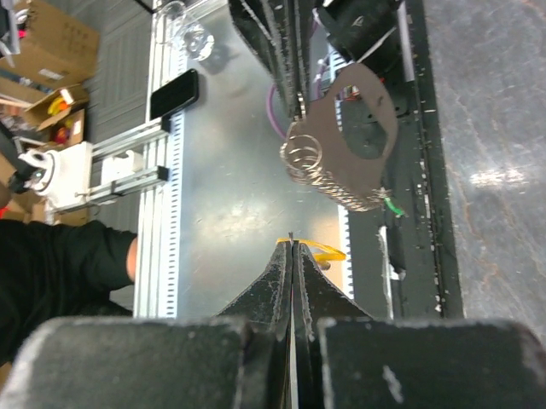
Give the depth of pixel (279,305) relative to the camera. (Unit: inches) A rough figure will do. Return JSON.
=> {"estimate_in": 3}
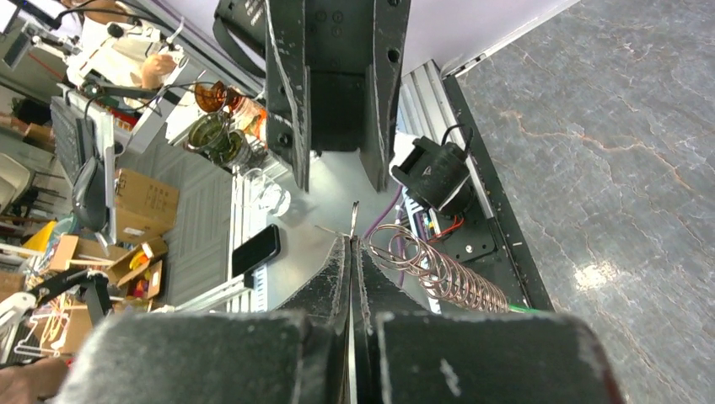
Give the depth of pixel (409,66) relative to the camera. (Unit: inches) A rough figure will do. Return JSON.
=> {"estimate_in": 29}
